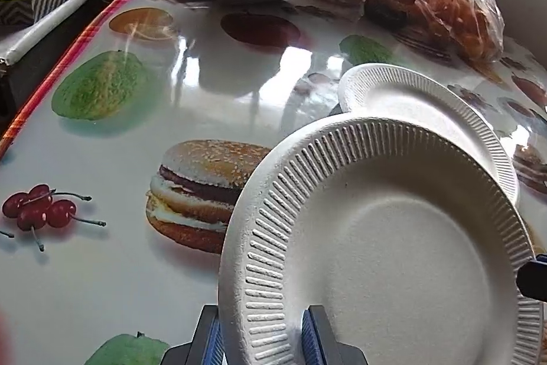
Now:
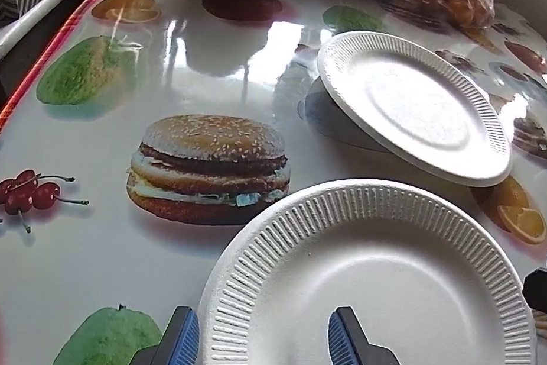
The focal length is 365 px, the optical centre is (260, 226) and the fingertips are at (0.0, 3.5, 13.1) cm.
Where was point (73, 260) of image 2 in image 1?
[90, 283]
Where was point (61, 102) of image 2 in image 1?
[78, 116]
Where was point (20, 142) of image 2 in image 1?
[34, 154]
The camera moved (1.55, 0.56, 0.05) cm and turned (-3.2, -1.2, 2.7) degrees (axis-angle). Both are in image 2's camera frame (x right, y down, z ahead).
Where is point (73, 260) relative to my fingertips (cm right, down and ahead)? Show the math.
Match in image 1: (90, 283)
Lens distortion: too large to triangulate
Depth by eye ≈ 17.0 cm
Right of the camera ≈ -9.7 cm
Down from the camera ≈ 1.8 cm
Offset = (right, down, depth) - fingertips = (-9.7, 1.8, 17.0) - (0.0, 3.5, 13.1) = (-9.7, -1.7, 3.9) cm
Between the fingers? no
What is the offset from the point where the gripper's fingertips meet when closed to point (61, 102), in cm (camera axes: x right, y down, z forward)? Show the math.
Match in image 1: (78, 116)
Lens distortion: too large to triangulate
Depth by eye ≈ 22.3 cm
Right of the camera ≈ -14.3 cm
Down from the camera ≈ -8.9 cm
Offset = (right, down, depth) - fingertips = (-14.3, -8.9, 22.3) - (0.0, 3.5, 13.1) = (-14.3, -12.4, 9.2) cm
Between the fingers? no
